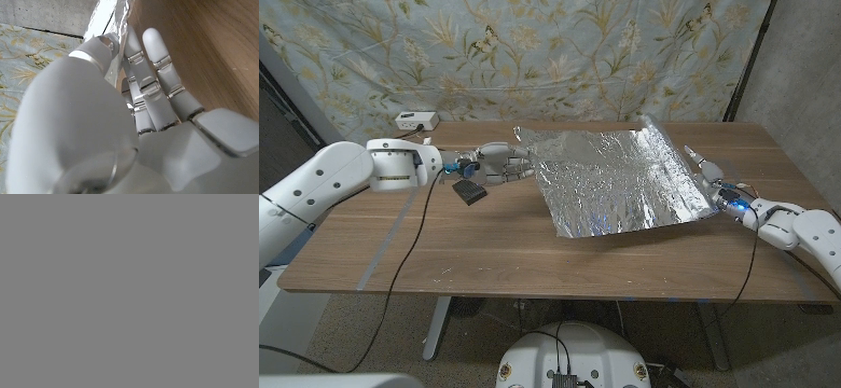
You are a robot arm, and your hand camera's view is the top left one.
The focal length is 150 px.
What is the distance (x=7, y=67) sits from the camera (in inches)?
24.28

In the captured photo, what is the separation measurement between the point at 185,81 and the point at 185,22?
5.23 inches

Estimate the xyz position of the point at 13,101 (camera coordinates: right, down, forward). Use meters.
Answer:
(-0.414, 0.014, 0.529)

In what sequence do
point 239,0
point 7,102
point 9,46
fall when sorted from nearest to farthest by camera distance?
point 239,0 < point 7,102 < point 9,46

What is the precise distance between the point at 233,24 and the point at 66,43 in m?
0.806

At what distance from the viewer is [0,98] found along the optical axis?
516 millimetres

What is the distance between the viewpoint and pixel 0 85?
1.795 ft

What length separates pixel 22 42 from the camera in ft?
2.426

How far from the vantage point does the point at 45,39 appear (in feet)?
2.636

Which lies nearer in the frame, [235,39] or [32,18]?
[235,39]

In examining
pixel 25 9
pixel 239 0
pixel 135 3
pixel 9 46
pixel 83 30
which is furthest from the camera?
pixel 83 30

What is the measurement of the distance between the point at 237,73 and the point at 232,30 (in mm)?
70

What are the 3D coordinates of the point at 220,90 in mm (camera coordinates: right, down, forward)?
(165, -12, 275)

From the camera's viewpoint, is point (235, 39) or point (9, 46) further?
point (9, 46)

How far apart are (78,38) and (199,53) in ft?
2.566

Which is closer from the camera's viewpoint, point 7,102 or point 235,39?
point 235,39

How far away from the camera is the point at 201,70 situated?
0.314m

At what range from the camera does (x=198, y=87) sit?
31.7 centimetres

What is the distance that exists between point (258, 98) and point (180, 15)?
0.254 m

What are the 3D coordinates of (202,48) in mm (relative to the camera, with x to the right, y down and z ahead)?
(152, -94, 317)

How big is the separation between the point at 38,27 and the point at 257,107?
1.128 meters

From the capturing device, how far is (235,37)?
0.259 metres

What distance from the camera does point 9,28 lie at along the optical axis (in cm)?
75.6
